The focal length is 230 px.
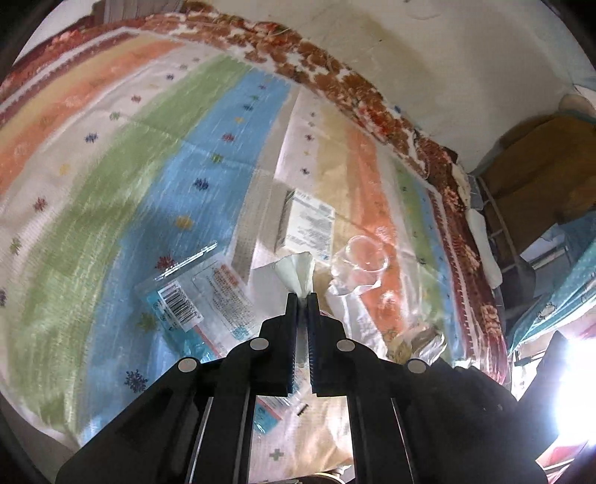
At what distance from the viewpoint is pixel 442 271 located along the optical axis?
549 millimetres

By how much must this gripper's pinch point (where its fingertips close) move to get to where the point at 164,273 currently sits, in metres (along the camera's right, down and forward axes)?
(-0.135, -0.008, 0.065)

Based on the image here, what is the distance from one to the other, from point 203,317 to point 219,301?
0.02m

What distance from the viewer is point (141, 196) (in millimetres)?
211

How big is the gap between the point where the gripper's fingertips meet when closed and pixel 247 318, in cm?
11.5

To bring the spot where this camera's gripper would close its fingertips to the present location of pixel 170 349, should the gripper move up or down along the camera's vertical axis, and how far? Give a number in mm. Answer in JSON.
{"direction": "down", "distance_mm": 58}

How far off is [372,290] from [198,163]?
1.065ft

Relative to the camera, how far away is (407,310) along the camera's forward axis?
38.7cm

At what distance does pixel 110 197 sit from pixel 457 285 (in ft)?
2.67

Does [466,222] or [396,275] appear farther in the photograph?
[466,222]

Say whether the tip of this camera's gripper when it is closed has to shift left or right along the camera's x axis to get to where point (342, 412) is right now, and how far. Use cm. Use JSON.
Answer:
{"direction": "right", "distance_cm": 5.0}

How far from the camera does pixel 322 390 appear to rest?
0.214ft

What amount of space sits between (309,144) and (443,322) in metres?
0.50

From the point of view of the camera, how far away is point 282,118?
42.9 cm

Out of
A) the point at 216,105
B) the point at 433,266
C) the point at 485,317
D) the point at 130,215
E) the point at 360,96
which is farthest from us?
the point at 360,96

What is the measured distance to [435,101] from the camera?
2.641ft

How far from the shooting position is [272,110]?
423mm

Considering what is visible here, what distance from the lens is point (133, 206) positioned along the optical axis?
0.660 ft

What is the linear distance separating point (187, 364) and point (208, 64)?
23.89 inches

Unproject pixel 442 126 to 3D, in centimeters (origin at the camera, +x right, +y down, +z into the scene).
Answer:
(73.4, -62.3, 90.5)

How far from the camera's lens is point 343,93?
712mm

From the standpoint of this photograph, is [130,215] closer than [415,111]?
Yes

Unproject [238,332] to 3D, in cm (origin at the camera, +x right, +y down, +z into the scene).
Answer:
(-6.2, 8.6, 21.1)

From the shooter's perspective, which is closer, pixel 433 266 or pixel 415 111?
pixel 433 266

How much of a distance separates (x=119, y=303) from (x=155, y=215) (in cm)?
10.4

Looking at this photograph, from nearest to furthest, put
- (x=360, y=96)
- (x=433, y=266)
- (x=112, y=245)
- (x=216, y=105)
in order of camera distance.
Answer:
(x=112, y=245) → (x=216, y=105) → (x=433, y=266) → (x=360, y=96)

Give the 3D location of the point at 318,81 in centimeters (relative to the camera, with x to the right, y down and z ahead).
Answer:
(6.0, -58.0, 65.4)
